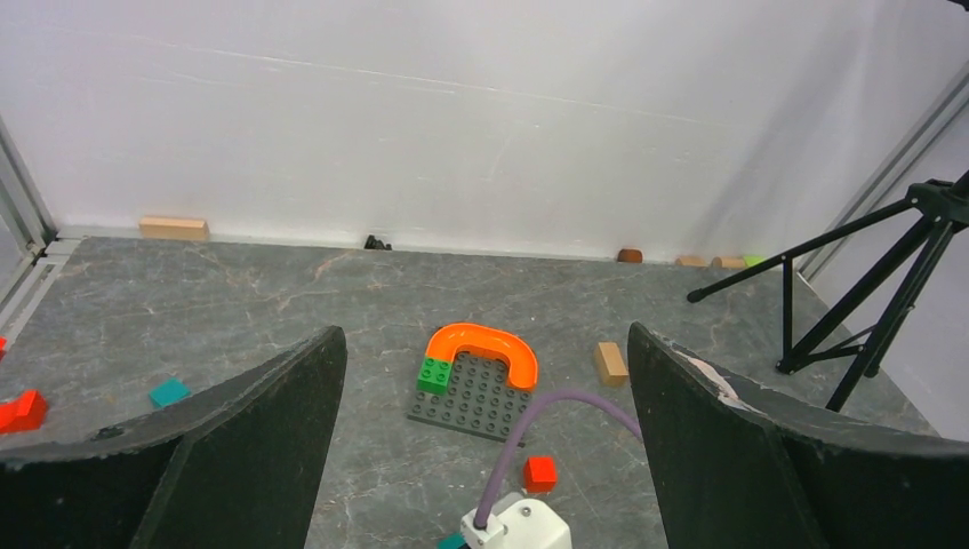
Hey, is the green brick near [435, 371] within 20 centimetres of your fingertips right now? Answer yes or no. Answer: No.
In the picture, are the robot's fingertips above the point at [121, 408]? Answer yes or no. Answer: Yes.
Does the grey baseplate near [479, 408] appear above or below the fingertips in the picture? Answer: Below.
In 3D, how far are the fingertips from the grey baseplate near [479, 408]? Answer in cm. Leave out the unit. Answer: 40.2
